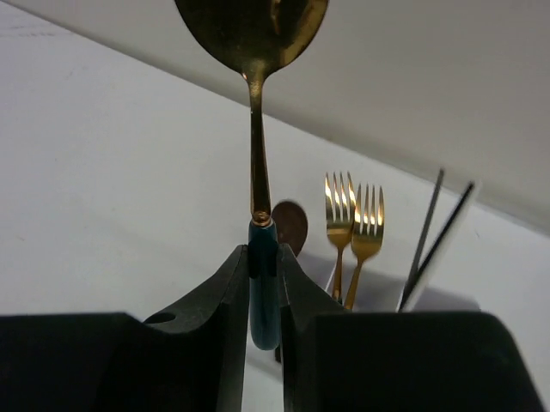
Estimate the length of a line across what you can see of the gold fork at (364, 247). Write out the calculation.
Physical size ≈ 2.1 cm
Endpoints: (352, 246), (379, 249)
Apparent size = sqrt((379 - 352)^2 + (249 - 246)^2) = 27 px
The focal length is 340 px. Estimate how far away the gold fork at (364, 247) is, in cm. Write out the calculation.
Depth = focal length * physical size / apparent size = 340 * 2.1 / 27 = 26.4 cm
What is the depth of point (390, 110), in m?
0.367
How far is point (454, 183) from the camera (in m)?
0.423
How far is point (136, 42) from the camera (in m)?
0.454
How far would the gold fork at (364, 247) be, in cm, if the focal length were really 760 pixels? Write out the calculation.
Depth = focal length * physical size / apparent size = 760 * 2.1 / 27 = 59.1 cm
